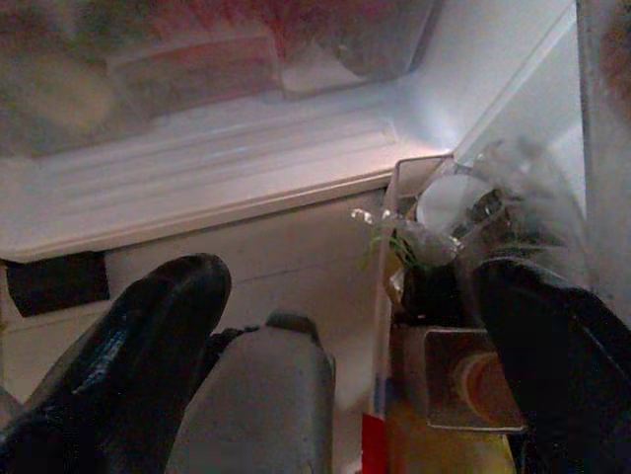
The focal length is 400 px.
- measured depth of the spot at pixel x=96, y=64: 44 cm
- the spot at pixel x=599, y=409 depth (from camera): 6 cm
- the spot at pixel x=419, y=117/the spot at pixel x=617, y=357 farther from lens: the spot at pixel x=419, y=117
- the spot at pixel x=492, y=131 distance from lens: 38 cm
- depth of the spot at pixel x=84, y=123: 49 cm
